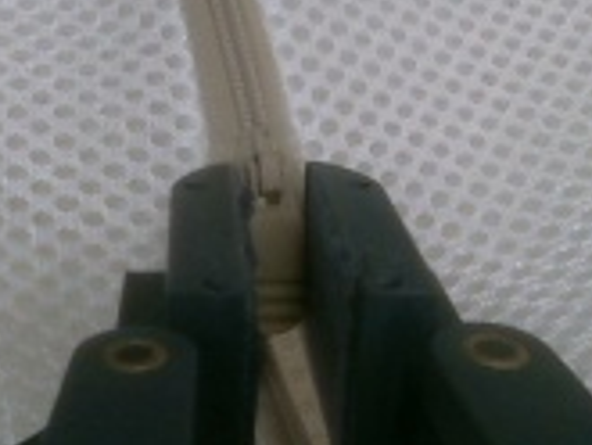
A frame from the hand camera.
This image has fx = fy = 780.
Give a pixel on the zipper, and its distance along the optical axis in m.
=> (213, 16), 0.114 m
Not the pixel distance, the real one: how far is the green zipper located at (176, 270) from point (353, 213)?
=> I can't spot any green zipper.
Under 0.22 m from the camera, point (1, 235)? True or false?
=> true
